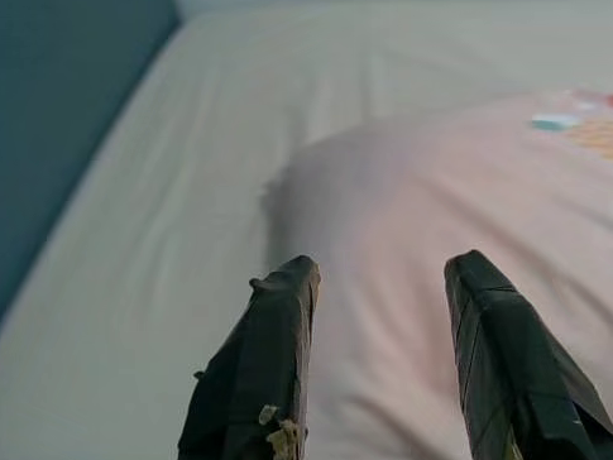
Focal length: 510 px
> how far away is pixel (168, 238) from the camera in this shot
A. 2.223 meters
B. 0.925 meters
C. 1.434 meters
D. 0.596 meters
D.
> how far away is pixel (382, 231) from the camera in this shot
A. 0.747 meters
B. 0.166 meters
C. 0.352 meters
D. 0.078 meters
C.
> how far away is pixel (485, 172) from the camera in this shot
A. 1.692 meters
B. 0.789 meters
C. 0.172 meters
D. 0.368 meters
D.
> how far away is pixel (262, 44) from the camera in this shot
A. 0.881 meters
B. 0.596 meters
A.
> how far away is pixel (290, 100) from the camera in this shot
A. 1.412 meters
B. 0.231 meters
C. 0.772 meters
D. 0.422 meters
C.
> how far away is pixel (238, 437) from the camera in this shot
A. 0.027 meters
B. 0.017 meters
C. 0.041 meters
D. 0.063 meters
D.
